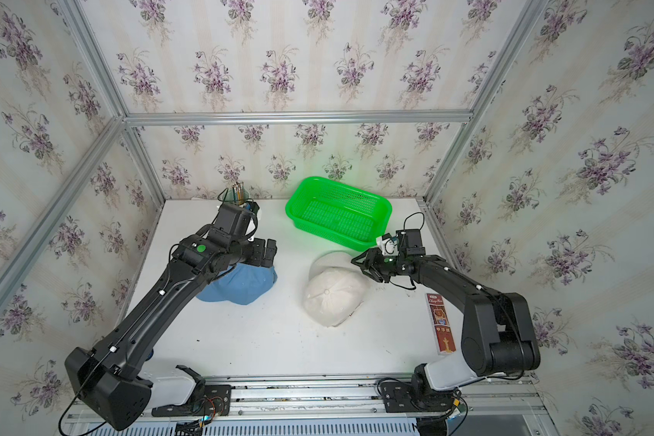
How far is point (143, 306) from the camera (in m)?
0.43
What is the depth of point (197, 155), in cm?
110.9
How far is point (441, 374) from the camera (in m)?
0.61
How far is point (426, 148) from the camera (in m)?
1.10
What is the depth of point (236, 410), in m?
0.73
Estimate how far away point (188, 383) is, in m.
0.62
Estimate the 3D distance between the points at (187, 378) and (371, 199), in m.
0.87
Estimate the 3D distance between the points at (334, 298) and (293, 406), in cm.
29.8
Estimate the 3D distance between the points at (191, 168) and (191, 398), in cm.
82.5
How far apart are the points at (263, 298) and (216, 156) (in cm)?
58.1
